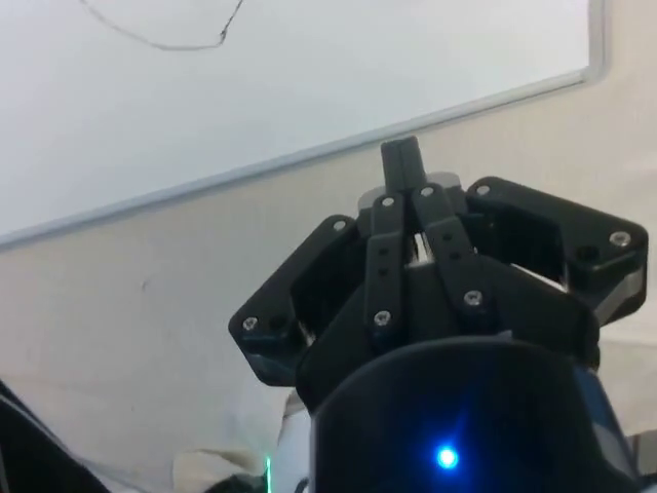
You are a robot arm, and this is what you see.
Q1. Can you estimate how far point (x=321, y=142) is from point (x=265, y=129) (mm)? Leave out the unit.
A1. 49

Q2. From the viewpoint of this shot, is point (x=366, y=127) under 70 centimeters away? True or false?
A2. true

